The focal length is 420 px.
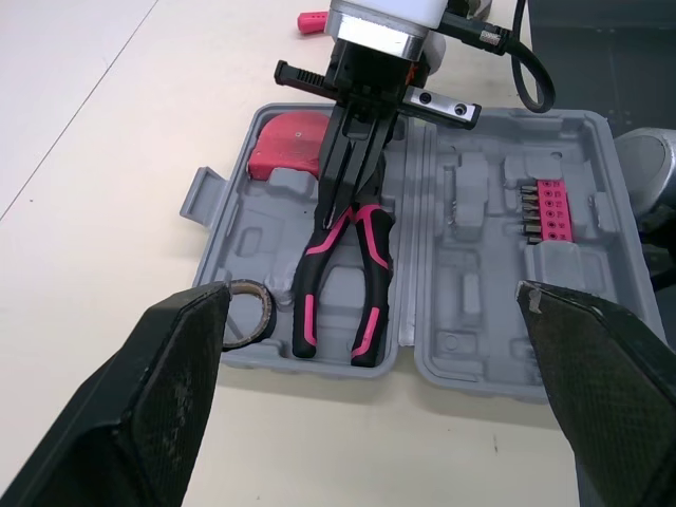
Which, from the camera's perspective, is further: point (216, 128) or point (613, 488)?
point (216, 128)

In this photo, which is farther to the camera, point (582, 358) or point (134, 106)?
point (134, 106)

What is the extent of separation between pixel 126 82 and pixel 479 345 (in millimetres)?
385

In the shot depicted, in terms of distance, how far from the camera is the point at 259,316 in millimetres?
237

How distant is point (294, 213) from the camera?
0.270 m

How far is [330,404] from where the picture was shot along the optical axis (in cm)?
21.8

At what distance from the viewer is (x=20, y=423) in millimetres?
227

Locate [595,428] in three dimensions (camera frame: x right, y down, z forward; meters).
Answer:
(0.044, 0.030, 0.072)

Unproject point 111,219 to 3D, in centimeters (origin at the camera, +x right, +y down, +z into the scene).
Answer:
(-16.8, -2.6, 29.8)

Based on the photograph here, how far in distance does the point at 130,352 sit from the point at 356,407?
0.557 feet

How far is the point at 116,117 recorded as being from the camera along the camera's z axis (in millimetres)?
361

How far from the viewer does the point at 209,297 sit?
0.288ft

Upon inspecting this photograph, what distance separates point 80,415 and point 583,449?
84 millimetres

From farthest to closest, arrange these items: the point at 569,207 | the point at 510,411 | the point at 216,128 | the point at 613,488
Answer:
the point at 216,128 > the point at 569,207 > the point at 510,411 > the point at 613,488

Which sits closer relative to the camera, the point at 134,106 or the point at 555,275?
the point at 555,275

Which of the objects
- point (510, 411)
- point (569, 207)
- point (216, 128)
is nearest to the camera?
point (510, 411)

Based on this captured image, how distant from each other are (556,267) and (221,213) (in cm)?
19.9

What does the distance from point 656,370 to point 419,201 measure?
0.203m

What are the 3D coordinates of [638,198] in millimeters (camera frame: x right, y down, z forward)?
(244, -47, 338)

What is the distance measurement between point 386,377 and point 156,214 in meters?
0.196

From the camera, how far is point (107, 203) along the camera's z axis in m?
0.307

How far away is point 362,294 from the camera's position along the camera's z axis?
240mm

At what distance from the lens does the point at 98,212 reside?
30.3 cm
